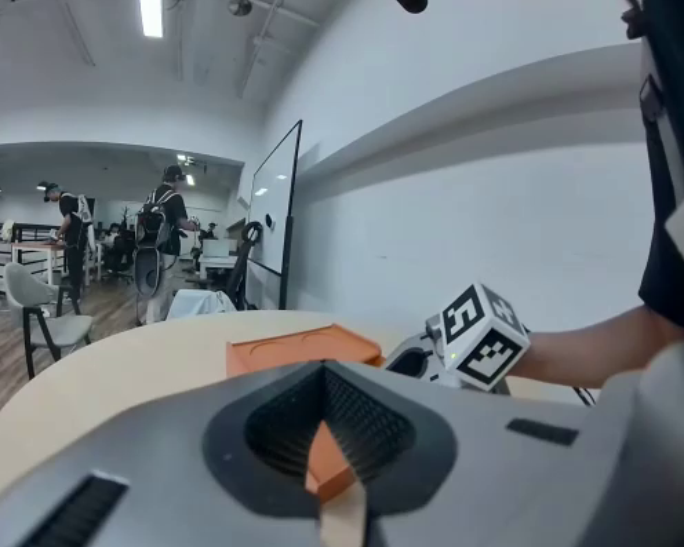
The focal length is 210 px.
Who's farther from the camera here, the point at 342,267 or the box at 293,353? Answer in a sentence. When the point at 342,267 and the box at 293,353 are compared by camera distance, the farther is the point at 342,267.
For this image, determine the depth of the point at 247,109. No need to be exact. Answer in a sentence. As far as I can tell, the point at 247,109 is 236 centimeters from the camera.
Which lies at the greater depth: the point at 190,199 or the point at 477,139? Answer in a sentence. Between the point at 190,199 and the point at 477,139, the object deeper in the scene is the point at 190,199.
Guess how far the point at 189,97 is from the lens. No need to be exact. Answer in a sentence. In this image, the depth of the point at 189,97 is roughly 185 centimeters.
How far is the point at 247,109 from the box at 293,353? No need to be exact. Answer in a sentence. distance from the point at 247,109 to the box at 293,353 is roughly 350 centimeters
